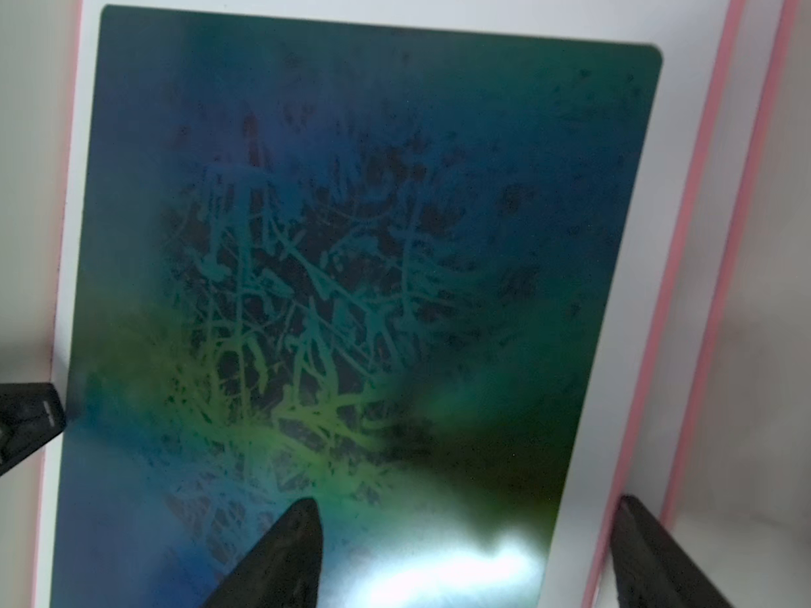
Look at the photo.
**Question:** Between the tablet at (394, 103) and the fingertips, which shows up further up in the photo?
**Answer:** The tablet at (394, 103) is further up in the photo.

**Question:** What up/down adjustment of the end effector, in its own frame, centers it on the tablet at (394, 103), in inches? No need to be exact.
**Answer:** Move the gripper 3 inches up.

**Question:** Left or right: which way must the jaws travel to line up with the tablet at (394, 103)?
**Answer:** Left, that's it.

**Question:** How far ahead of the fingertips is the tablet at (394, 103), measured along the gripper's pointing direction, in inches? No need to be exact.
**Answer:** Approximately 2 inches.

